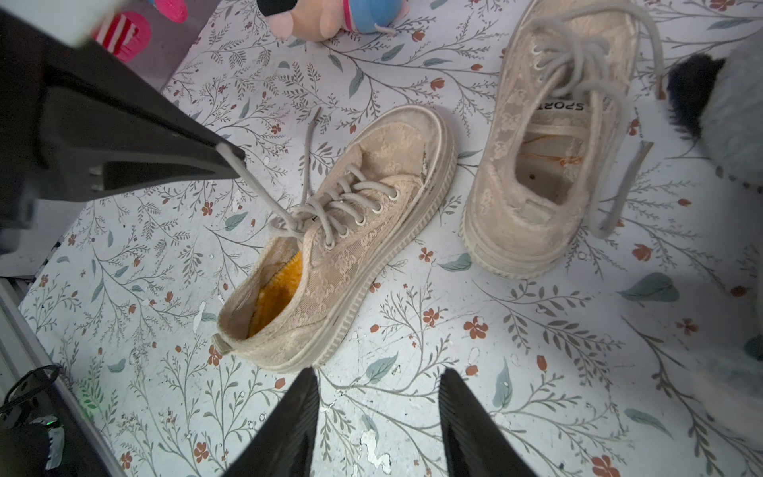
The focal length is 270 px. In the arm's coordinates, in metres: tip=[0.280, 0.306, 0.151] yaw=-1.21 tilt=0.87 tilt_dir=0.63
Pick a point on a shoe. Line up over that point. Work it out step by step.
Shoe: pixel (562, 110)
Where the gripper would land: (430, 361)
Error right in the image ≈ 0.108 m
Error up in the image ≈ 0.151 m
Image right, in the arm's axes = (cos(yaw), sin(yaw)) = (cos(-1.21), sin(-1.21)) = (0.353, -0.936)
Image up, in the arm's axes = (-sin(yaw), cos(yaw)) = (0.936, 0.353)
Move = error right · image right + error up · image up = 0.108 · (0.353, -0.936) + 0.151 · (0.936, 0.353) = (0.179, -0.048) m
Target = tip + move = (0.280, 0.306) + (0.179, -0.048) = (0.459, 0.258) m
Length of the move = √(0.179² + (-0.048)²) = 0.185 m
Lined up before the move (within 0.02 m)? 0.185 ≥ 0.02, so no
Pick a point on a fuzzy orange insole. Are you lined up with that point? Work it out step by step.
Fuzzy orange insole: pixel (276, 293)
Where the gripper would land: (430, 361)
Error right in the image ≈ -0.113 m
Error up in the image ≈ 0.048 m
Image right, in the arm's axes = (cos(yaw), sin(yaw)) = (cos(-1.21), sin(-1.21)) = (0.353, -0.936)
Image up, in the arm's axes = (-sin(yaw), cos(yaw)) = (0.936, 0.353)
Move = error right · image right + error up · image up = -0.113 · (0.353, -0.936) + 0.048 · (0.936, 0.353) = (0.005, 0.123) m
Target = tip + move = (0.280, 0.306) + (0.005, 0.123) = (0.285, 0.429) m
Length of the move = √(0.005² + 0.123²) = 0.123 m
Lined up (within 0.02 m)? 0.123 ≥ 0.02, so no
